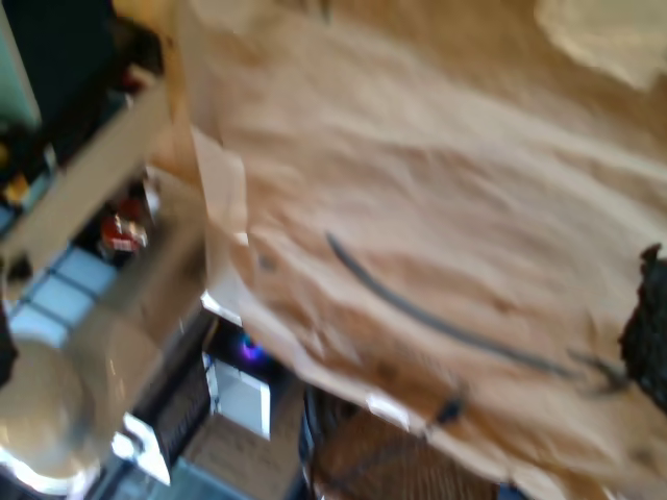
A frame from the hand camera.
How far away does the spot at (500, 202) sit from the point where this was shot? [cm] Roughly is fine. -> 43
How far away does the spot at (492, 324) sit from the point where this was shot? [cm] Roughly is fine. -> 54
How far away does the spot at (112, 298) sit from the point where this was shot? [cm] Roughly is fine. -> 69
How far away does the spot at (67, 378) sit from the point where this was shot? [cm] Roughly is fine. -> 57
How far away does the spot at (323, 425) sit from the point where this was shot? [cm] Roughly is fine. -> 223
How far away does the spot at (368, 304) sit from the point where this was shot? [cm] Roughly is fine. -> 60
